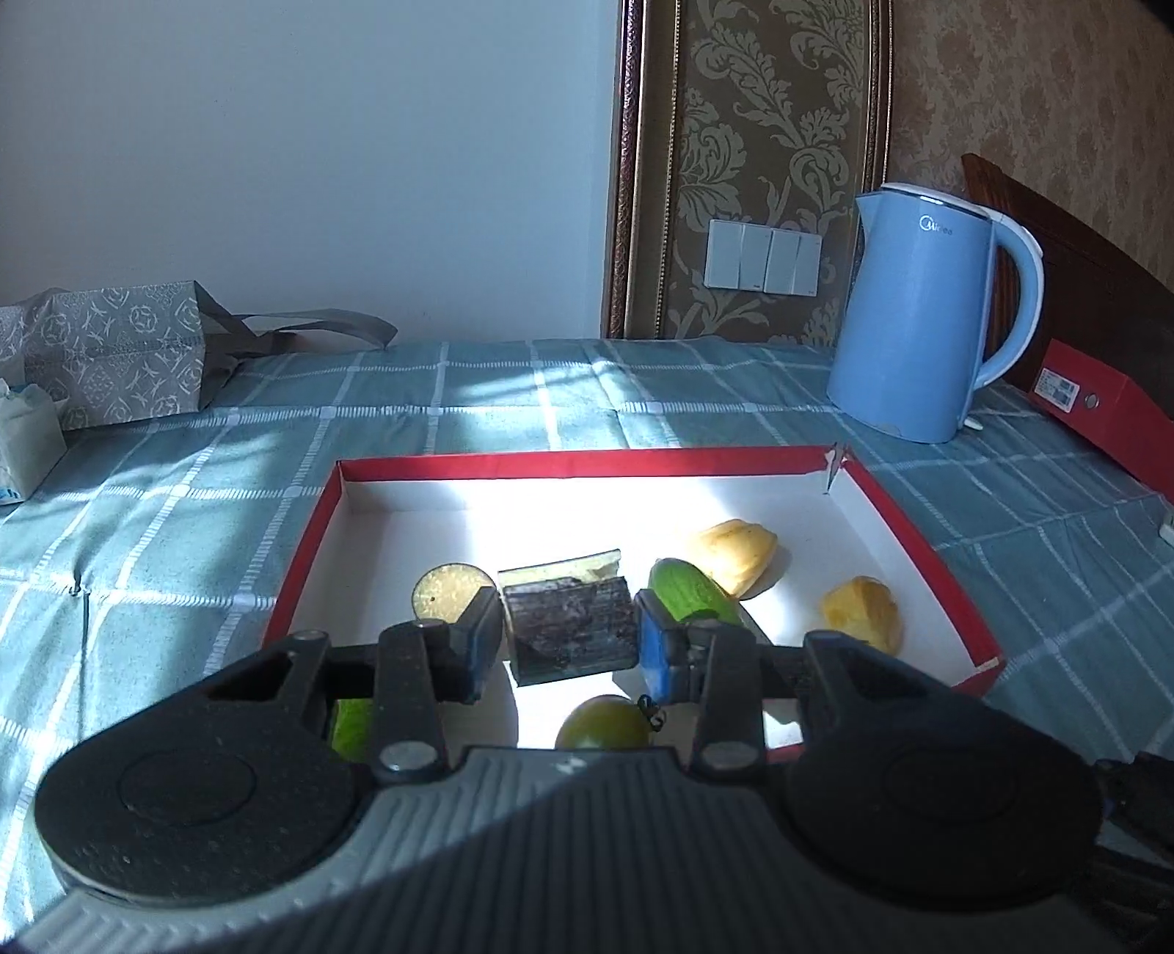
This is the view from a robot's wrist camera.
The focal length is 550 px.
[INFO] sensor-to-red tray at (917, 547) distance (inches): 10.0
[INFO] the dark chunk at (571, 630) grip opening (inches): 1.3
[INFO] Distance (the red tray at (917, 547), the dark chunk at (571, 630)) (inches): 8.8
